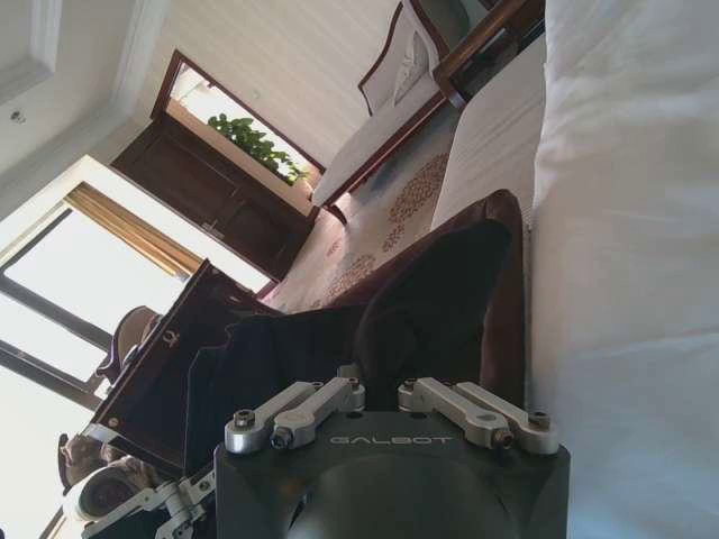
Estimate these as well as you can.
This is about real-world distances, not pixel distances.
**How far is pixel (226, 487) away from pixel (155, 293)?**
514 cm

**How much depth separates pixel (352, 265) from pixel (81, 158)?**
99 cm

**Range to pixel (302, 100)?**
388 cm

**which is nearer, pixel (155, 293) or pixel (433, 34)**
pixel (433, 34)

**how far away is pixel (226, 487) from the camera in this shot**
11 cm

